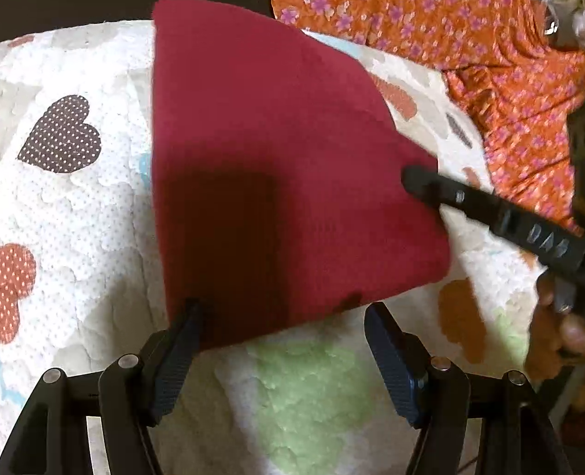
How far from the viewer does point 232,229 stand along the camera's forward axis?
136 mm

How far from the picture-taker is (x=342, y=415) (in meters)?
0.15

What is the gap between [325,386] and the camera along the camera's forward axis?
0.16 m

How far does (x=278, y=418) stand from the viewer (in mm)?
139

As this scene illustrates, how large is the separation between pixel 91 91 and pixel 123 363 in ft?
0.73

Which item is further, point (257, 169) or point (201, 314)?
point (257, 169)

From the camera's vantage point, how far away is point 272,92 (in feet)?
0.51

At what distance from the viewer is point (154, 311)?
0.14m

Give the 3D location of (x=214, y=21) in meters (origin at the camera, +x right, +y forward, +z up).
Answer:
(-0.054, 0.153, 0.153)

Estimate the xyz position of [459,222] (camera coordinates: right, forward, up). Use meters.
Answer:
(0.205, 0.306, 0.019)

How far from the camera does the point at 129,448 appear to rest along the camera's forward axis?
4.1 cm

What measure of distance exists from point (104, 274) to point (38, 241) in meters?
0.05

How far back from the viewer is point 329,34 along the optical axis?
38.4cm

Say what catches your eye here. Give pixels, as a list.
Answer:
- heart quilt [34, 195]

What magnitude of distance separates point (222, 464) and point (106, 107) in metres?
0.26

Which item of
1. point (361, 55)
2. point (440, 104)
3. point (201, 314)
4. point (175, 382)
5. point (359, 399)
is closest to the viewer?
point (175, 382)

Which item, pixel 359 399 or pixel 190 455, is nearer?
pixel 190 455

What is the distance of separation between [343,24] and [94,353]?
0.52 meters
